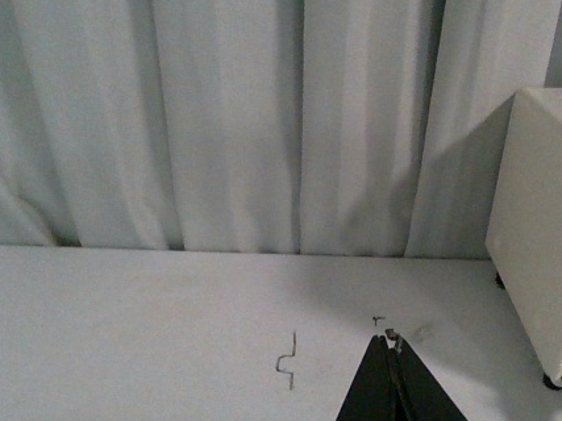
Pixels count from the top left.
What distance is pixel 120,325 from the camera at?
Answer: About 0.504 m.
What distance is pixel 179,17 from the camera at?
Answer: About 0.472 m.
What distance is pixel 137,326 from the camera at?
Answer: About 0.501 m.
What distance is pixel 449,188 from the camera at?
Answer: About 0.530 m.
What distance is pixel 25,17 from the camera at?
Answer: About 0.482 m.
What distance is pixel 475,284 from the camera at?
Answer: About 0.541 m.
